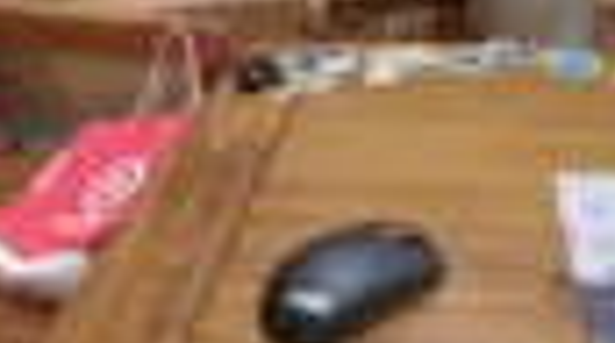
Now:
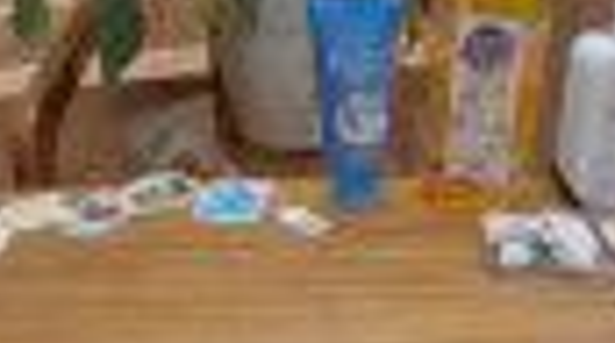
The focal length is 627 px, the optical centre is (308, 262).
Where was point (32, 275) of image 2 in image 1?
[438, 96]
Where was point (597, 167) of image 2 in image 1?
out of view
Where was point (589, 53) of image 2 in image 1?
out of view
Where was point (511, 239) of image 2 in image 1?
out of view
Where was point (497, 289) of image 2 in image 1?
out of view
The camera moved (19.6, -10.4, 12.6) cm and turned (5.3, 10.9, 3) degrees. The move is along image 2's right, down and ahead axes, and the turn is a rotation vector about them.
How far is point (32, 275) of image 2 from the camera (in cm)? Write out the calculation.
Match in image 1: (438, 96)
Lens distortion: too large to triangulate
Depth by eye ≈ 40.3 cm
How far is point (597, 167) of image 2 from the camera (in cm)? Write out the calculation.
Match in image 1: out of view, so can't triangulate
Depth by eye ≈ 43.3 cm
